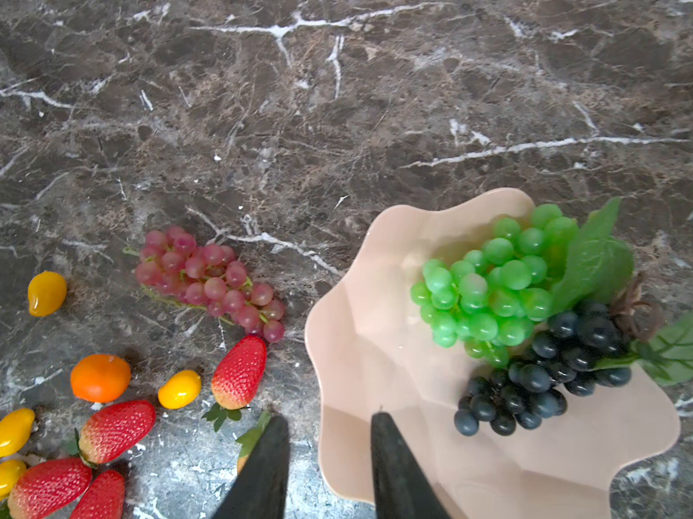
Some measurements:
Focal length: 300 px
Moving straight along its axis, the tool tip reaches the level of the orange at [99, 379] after 12.1 centimetres.
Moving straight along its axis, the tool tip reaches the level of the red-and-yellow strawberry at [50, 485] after 8.3 centimetres.
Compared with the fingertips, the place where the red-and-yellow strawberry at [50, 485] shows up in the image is lower.
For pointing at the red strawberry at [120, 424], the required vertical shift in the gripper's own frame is down.
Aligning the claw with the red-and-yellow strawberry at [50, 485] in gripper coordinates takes 23.4 centimetres to the left and 18.1 centimetres down.
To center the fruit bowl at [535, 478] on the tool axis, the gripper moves 15.9 centimetres to the right and 15.4 centimetres down.
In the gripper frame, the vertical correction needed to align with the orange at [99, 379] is 10.6 centimetres down.
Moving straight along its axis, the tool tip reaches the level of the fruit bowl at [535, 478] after 7.0 centimetres.
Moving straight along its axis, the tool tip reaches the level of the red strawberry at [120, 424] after 10.7 centimetres.
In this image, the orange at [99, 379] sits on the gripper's left.
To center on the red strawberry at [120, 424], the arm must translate left.
